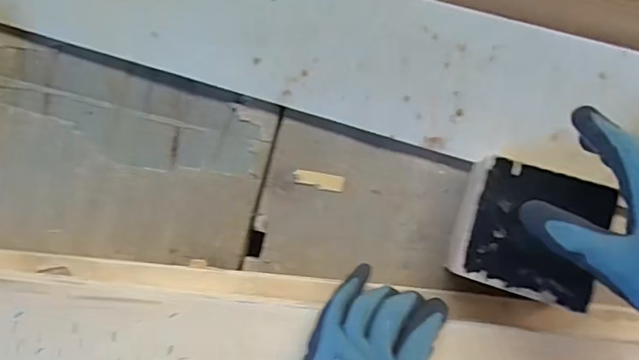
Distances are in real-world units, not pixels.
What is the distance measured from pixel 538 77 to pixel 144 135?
34.5 cm

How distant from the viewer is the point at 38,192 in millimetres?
483

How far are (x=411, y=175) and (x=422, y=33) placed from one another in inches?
4.64

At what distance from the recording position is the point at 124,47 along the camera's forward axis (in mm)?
481

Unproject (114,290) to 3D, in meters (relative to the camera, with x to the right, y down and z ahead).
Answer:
(-0.165, 0.089, 0.417)

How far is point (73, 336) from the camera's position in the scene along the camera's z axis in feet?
1.329

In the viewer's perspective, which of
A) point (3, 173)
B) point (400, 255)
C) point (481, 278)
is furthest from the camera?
point (3, 173)

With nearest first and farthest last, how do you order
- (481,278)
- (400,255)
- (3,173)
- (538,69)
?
(481,278) → (538,69) → (400,255) → (3,173)

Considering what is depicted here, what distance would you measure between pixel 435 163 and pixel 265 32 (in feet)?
0.603

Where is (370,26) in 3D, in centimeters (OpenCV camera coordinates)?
(4.1, -12.4, 42.2)

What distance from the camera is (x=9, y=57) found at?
50.5cm

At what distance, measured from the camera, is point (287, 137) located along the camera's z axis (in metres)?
0.463

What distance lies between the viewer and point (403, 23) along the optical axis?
0.413m

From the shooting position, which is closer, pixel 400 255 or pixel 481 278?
pixel 481 278

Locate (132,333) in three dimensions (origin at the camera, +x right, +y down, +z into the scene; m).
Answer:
(-0.145, 0.120, 0.403)

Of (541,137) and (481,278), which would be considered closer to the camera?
(481,278)

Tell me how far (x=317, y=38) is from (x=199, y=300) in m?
0.235

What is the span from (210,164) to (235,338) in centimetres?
15.9

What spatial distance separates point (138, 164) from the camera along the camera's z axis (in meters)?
0.482

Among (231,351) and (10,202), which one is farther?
(10,202)

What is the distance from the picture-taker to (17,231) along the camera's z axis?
49.0 cm

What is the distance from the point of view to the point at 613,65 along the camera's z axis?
384 millimetres

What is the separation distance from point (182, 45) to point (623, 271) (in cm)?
38.2
